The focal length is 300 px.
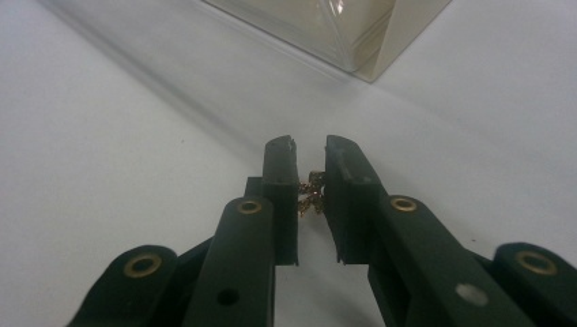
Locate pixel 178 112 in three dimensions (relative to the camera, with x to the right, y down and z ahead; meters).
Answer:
(-0.055, -0.026, 0.150)

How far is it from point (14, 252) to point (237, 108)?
0.359 ft

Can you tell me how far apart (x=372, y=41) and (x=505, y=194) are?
88 millimetres

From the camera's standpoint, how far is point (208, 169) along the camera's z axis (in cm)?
13.1

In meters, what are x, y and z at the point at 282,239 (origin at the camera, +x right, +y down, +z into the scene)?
(-0.001, 0.021, 0.083)

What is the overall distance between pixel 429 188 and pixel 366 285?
0.048m

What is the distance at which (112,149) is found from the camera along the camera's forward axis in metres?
0.140

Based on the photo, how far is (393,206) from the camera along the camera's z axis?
0.074 m

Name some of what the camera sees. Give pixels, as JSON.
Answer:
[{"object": "clear plastic box", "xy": [340, 34]}, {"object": "small gold-coloured chain", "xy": [310, 195]}]

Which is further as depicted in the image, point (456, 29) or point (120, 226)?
point (456, 29)

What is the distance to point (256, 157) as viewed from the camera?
0.436 feet

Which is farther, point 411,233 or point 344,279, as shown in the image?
point 344,279

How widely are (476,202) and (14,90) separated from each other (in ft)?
0.792

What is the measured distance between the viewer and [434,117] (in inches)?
5.44

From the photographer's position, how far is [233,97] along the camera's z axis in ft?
0.500

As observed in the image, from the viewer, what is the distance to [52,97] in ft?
0.528

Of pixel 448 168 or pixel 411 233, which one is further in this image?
pixel 448 168

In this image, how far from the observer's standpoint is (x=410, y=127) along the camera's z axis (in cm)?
13.6
